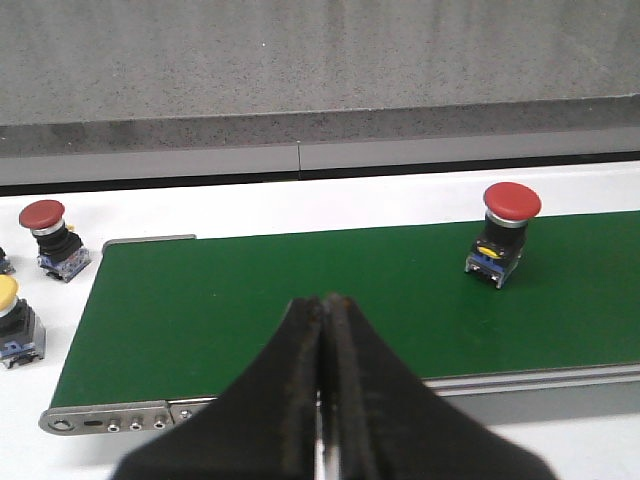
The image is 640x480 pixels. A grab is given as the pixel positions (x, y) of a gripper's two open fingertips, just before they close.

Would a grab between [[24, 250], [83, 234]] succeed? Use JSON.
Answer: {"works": true}

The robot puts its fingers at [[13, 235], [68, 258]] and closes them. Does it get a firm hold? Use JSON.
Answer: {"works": true}

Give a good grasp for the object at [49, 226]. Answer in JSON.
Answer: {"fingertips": [[19, 250], [85, 223]]}

